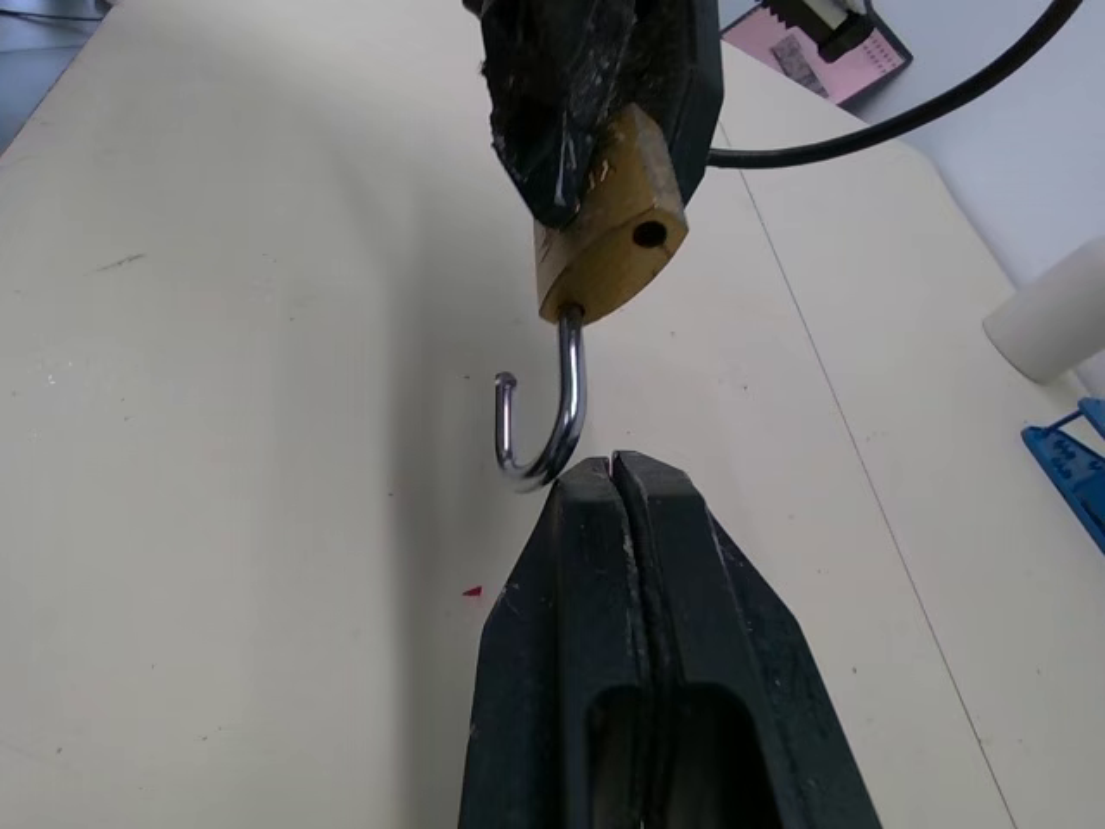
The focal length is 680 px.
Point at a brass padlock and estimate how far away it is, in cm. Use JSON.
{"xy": [610, 234], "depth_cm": 8.9}
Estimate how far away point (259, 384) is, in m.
0.21
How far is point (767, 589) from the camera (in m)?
0.07
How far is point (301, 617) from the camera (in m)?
0.18
